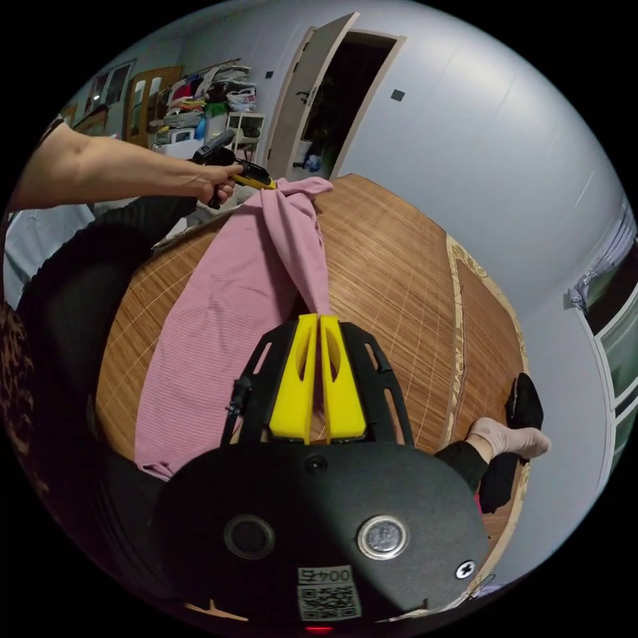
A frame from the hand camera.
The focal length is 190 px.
est. distance the surface at x=446, y=389 to the surface at x=397, y=308: 10.1 inches.
viewer distance to the surface at x=446, y=389: 15.7 inches.
viewer distance to the surface at x=428, y=446: 12.2 inches.
less depth (the surface at x=221, y=309 vs the surface at x=352, y=314): The surface at x=221, y=309.
distance the surface at x=367, y=216 to the surface at x=221, y=309: 28.1 inches.
the surface at x=367, y=216 compared to the surface at x=397, y=308, nearer: The surface at x=397, y=308.
the surface at x=343, y=307 camera range: 16.6 inches.
